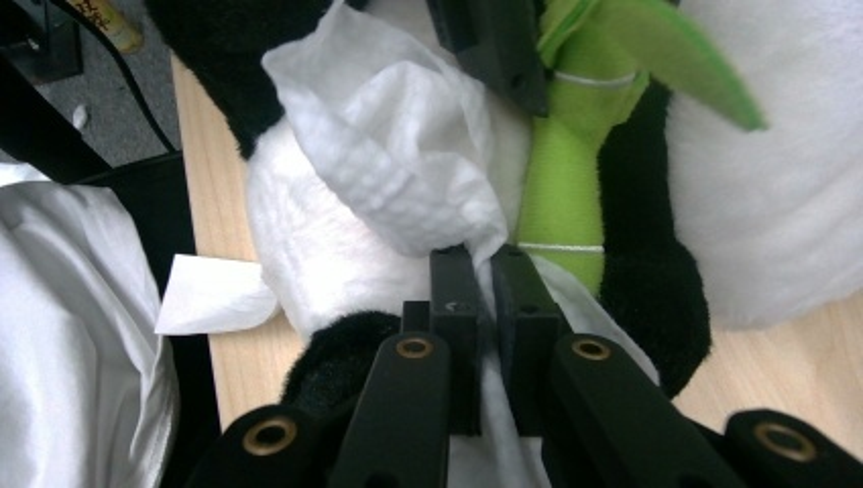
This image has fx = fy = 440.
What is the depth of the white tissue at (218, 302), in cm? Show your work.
Actual size ≈ 3.2 cm
Edge pixels: (215, 332), (223, 261)
Size in the image = √((223 - 215)² + (332 - 261)²) = 71 px
Depth = focal length × actual size / size in the image = 440 × 3.2 / 71 = 19.8 cm
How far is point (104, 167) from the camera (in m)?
0.465
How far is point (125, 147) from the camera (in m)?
0.976
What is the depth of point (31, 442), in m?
0.241
